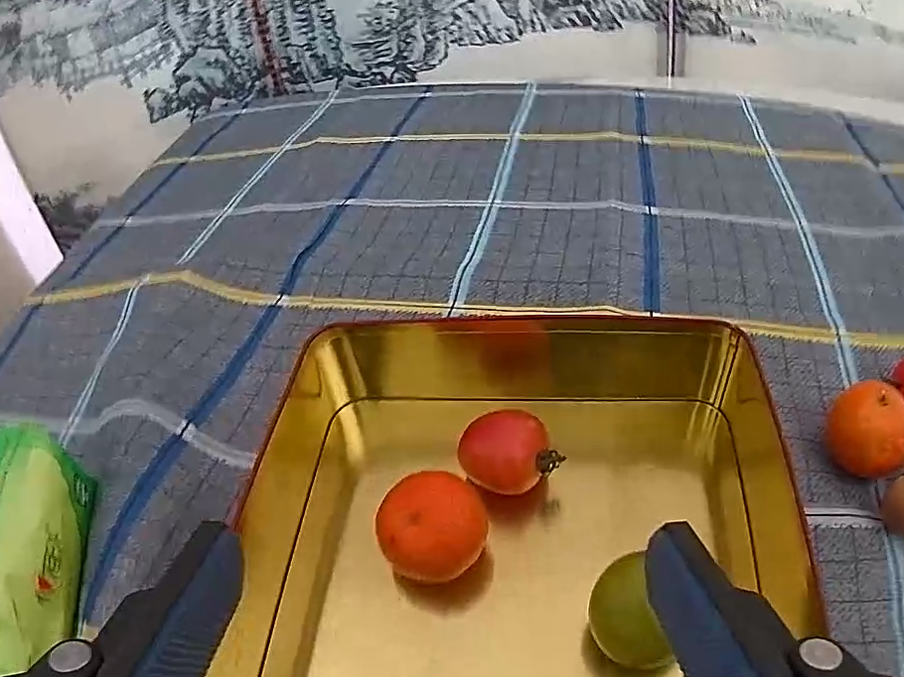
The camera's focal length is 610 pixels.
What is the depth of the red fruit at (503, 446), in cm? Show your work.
True size: about 3.3 cm
Edges: (477, 418), (536, 483)
Size in the image = sqrt((536 - 477)^2 + (483 - 418)^2) = 88 px
Distance from the camera = focal length * true size / size in the image = 610 * 3.3 / 88 = 22.9 cm
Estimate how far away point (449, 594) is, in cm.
21.0
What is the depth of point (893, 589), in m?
0.176
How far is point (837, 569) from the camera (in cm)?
19.0
